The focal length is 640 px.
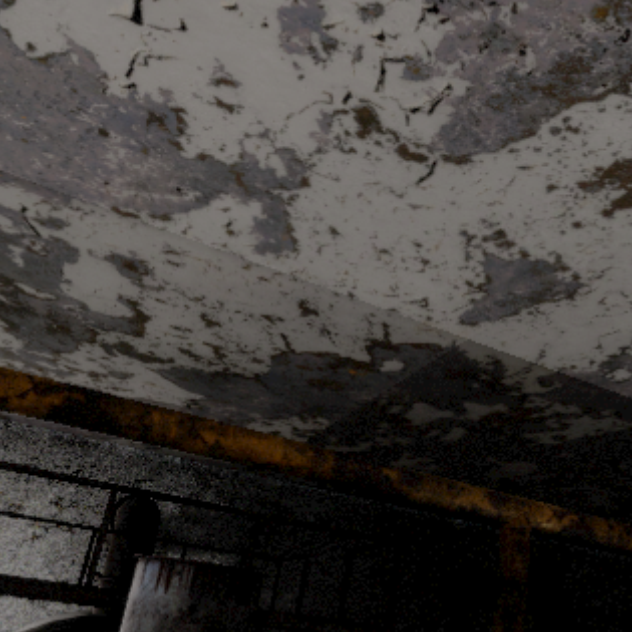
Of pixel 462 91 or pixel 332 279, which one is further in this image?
pixel 332 279

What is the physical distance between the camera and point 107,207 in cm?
575

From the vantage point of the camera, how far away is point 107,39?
417 centimetres

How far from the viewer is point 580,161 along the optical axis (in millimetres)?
4057

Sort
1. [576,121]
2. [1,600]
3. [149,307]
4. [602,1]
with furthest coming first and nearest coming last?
[1,600] > [149,307] > [576,121] > [602,1]

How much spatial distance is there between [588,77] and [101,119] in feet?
10.3

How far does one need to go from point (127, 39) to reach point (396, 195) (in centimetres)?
186

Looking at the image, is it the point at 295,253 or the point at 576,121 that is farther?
the point at 295,253

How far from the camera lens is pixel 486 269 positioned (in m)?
5.35

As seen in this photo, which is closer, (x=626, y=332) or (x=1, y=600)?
(x=626, y=332)

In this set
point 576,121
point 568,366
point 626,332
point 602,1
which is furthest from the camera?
point 568,366

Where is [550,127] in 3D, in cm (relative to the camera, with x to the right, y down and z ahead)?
(143, -111, 389)

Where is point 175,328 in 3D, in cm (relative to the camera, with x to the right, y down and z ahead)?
(-152, 20, 772)

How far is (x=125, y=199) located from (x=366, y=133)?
2.22 metres

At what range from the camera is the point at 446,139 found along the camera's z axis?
418 centimetres

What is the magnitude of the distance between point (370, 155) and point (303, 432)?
6908 mm

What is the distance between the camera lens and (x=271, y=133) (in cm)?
452

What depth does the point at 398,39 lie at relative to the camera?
12.0ft

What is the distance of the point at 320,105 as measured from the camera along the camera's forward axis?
13.8ft

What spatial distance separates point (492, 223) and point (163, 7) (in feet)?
8.08

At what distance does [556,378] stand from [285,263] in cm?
332

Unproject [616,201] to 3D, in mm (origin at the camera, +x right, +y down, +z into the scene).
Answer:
(2073, -773, 4283)

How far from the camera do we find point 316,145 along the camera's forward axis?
14.8 ft
